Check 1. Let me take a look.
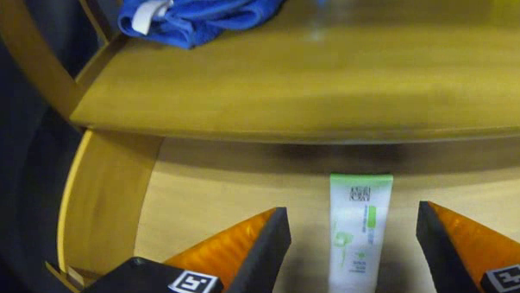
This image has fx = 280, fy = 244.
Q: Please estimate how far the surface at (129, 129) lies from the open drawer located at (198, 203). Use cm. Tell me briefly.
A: They're about 11.7 cm apart.
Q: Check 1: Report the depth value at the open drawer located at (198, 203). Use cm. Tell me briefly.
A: 28.9 cm or so.
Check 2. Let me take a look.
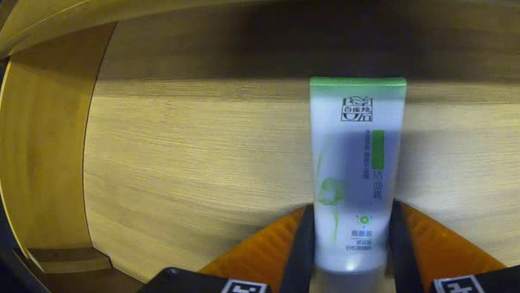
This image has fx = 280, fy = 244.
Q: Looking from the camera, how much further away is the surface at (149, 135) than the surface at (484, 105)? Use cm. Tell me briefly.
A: Estimated 9.0 cm.
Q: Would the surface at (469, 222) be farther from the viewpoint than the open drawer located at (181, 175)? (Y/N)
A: N
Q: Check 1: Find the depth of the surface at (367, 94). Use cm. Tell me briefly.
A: 15.5 cm.
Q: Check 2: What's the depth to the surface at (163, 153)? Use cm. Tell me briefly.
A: It's about 21.0 cm away.
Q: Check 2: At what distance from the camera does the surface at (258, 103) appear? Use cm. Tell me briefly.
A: Depth: 17.6 cm.
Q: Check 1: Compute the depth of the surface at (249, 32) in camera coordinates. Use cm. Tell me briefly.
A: Roughly 22.9 cm.
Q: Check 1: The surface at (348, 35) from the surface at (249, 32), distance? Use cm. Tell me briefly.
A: About 8.9 cm.
